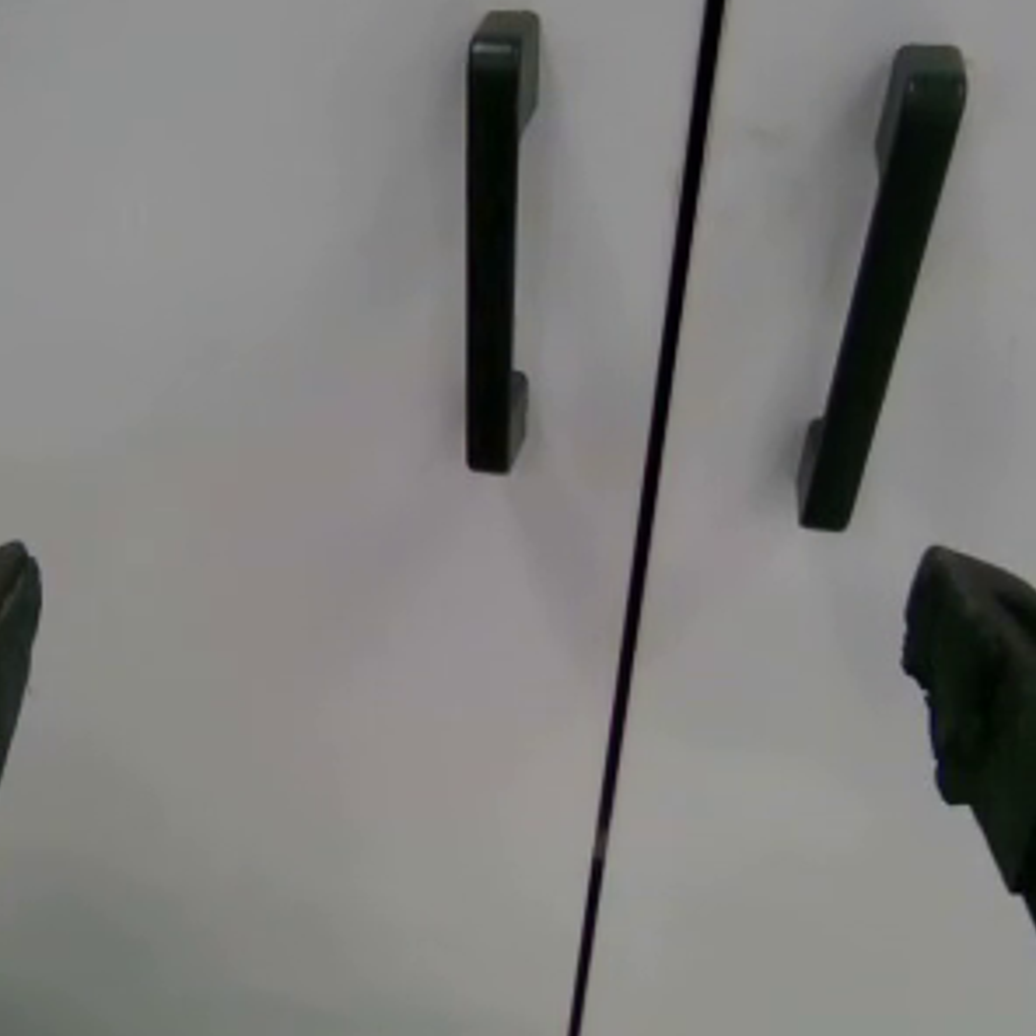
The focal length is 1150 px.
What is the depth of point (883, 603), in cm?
30.1
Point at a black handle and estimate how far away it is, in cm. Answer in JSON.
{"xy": [922, 106], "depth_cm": 20.5}
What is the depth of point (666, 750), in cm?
35.4
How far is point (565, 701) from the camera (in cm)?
35.1
